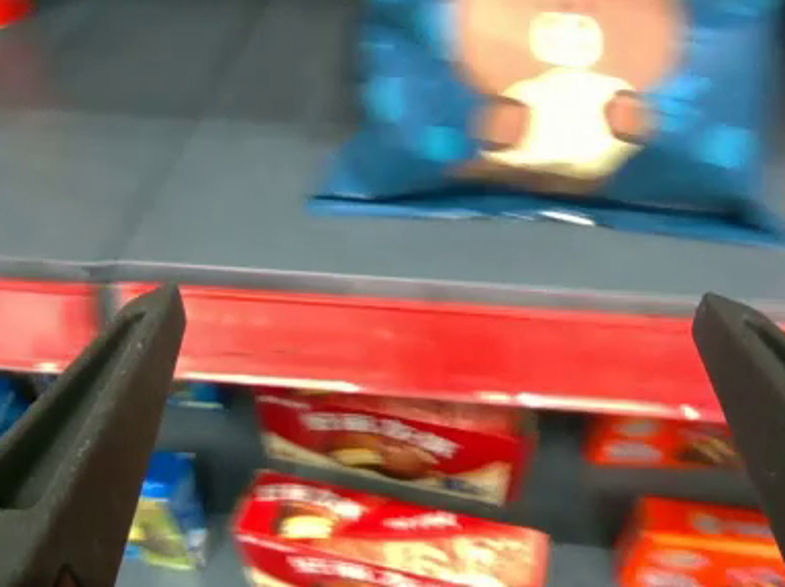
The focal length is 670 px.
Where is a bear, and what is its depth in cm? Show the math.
Location: (569, 27)
Edge pixels: (463, 78), (663, 78)
Size in pixels = 663 - 463 = 200 px
Actual size ≈ 7.0 cm
Distance = focal length * actual size / size in pixels = 670 * 7.0 / 200 = 23.4 cm
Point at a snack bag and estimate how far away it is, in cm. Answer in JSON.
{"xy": [569, 86], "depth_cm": 23.5}
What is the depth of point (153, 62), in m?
0.37
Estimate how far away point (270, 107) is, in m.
0.34
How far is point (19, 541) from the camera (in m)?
0.07
